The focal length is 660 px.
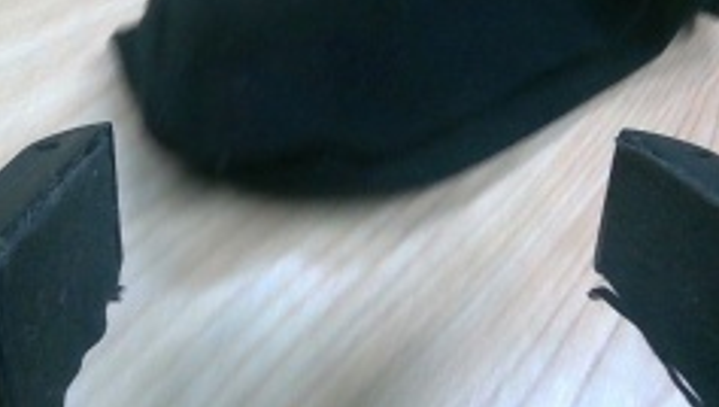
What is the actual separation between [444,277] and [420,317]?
0.011m

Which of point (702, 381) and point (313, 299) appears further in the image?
point (313, 299)

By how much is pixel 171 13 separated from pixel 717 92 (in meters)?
0.162

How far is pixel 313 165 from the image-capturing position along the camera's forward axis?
14.9 centimetres

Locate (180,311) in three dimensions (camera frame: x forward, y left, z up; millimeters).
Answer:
(130, 36, -21)

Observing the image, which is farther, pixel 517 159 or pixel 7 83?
pixel 517 159

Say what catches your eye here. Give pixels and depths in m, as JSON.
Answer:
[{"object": "sock", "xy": [447, 10], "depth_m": 0.177}]

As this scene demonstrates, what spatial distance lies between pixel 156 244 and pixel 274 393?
0.126ft

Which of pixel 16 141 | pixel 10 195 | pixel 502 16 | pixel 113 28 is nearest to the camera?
pixel 10 195

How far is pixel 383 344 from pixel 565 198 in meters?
0.063

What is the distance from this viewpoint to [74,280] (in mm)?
80

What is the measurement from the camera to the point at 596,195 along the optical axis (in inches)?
6.77

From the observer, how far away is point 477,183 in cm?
16.4

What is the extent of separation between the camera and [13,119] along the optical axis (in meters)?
0.141

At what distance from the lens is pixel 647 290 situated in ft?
0.303

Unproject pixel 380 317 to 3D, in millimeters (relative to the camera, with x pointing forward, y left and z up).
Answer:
(140, -4, -23)

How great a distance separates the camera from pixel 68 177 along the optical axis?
7.8 cm

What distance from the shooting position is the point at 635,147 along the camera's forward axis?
92 mm
